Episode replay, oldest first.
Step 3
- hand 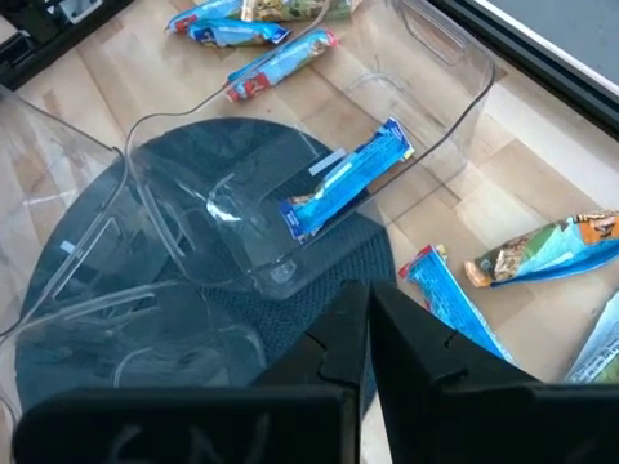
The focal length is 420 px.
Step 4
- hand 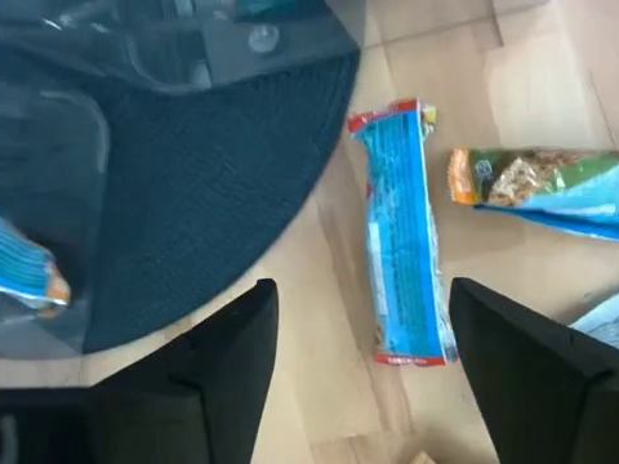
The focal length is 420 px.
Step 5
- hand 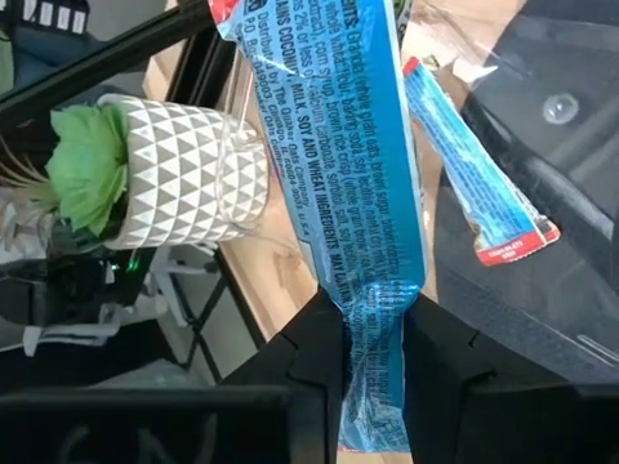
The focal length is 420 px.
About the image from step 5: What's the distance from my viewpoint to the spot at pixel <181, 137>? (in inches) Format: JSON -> {"estimate_in": 13.4}
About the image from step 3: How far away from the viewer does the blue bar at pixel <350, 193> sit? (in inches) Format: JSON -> {"estimate_in": 14.0}
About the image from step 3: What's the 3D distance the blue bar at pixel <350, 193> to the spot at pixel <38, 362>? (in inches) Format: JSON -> {"estimate_in": 13.5}
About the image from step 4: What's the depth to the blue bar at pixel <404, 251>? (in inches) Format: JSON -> {"estimate_in": 7.5}
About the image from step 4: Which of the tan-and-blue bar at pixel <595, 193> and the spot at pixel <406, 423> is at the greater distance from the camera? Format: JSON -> {"estimate": "spot at pixel <406, 423>"}
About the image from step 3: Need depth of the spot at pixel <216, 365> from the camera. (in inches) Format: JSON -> {"estimate_in": 14.3}
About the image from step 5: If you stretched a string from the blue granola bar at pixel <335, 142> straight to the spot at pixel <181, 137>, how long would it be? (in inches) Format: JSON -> {"estimate_in": 11.2}
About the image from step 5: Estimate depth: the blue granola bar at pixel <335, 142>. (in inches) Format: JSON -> {"estimate_in": 3.3}
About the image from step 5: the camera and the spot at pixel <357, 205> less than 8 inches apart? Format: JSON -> {"estimate": true}
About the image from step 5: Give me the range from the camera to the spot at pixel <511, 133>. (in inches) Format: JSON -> {"estimate_in": 8.7}
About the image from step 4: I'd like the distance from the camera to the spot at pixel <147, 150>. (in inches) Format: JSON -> {"estimate_in": 8.9}
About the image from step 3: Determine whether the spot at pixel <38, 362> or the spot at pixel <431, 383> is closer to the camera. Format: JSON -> {"estimate": "spot at pixel <431, 383>"}
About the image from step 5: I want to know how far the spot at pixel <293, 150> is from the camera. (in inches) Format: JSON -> {"estimate_in": 3.4}
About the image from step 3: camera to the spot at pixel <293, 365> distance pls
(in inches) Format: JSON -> {"estimate_in": 2.5}
